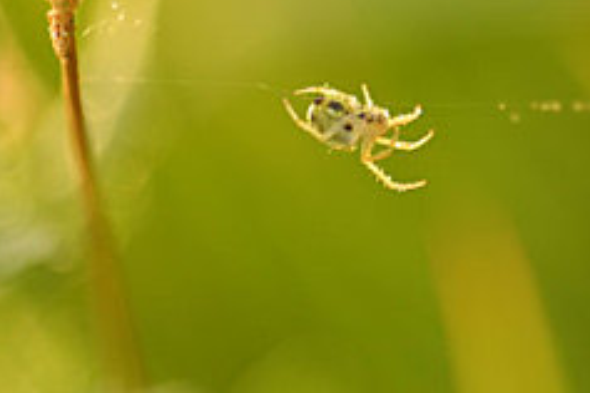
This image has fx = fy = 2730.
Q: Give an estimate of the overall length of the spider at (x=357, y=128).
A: 1.0 centimeters
